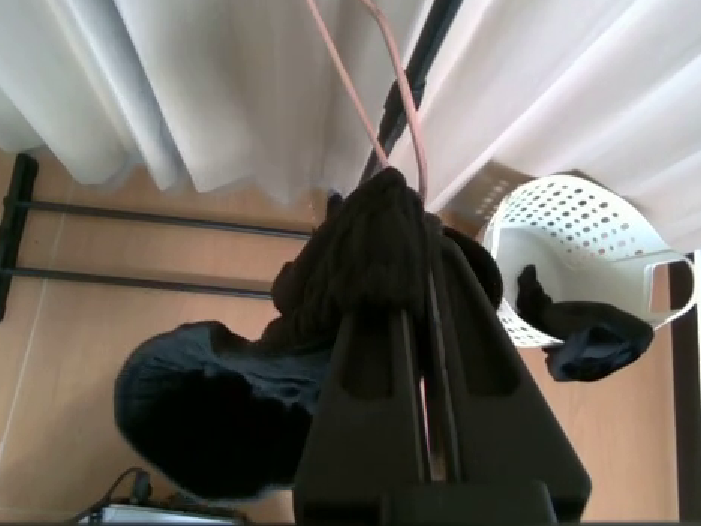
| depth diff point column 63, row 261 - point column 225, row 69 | 14.1 inches |
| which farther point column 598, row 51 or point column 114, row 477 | point column 114, row 477 |
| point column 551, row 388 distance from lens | 51.0 inches |
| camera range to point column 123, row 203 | 48.9 inches |
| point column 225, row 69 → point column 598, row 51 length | 23.0 inches |
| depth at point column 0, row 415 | 43.3 inches |
